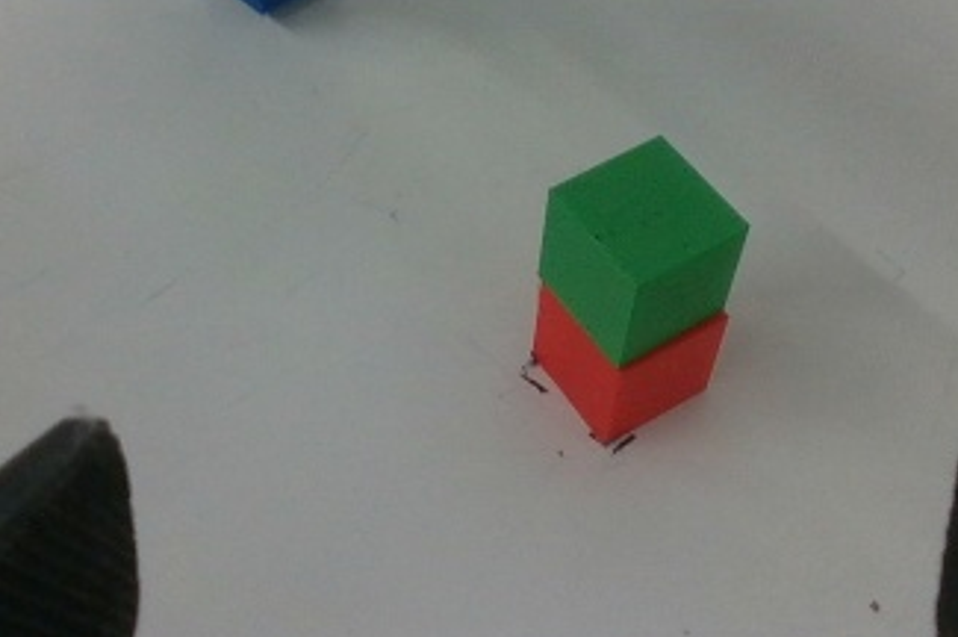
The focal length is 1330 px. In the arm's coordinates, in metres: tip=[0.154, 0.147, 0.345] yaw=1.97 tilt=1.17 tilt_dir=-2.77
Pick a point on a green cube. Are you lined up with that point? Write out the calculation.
Green cube: pixel (644, 243)
Where the gripper would land if it went straight down: below the image
Offset right in the image ≈ 0.066 m
Offset up in the image ≈ 0.240 m
Image right, in the arm's axes = (cos(yaw), sin(yaw)) = (cos(1.97), sin(1.97)) = (-0.389, 0.921)
Image up, in the arm's axes = (-sin(yaw), cos(yaw)) = (-0.921, -0.389)
Move = offset right * image right + offset up * image up = 0.066 * (-0.389, 0.921) + 0.240 * (-0.921, -0.389) = (-0.247, -0.033) m
Goal = tip + move = (0.154, 0.147) + (-0.247, -0.033) = (-0.093, 0.114) m
Length of the move = sqrt((-0.247)^2 + (-0.033)^2) = 0.249 m
Lined up (within 0.02 m)? 0.249 >= 0.02, so no
